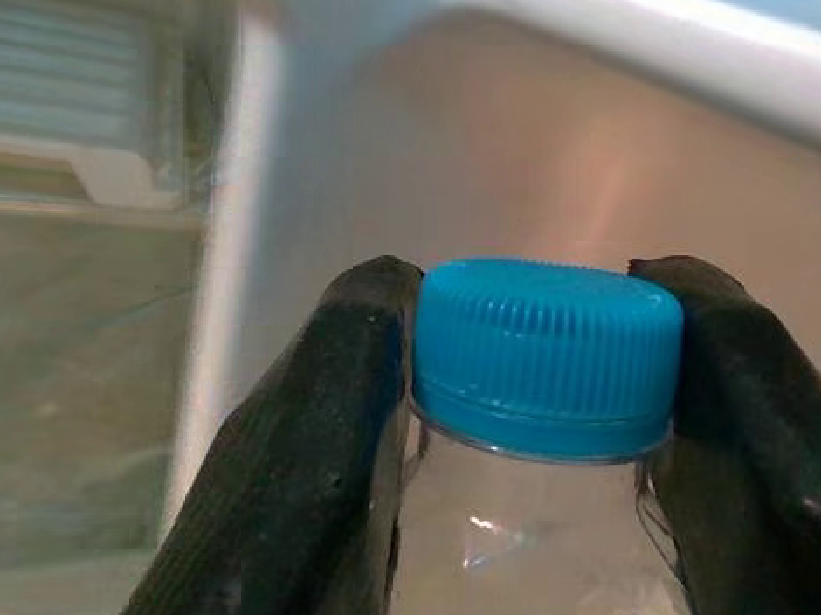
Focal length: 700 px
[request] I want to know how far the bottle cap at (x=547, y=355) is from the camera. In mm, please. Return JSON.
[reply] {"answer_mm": 72}
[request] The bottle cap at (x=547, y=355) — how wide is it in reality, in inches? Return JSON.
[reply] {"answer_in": 1.1}
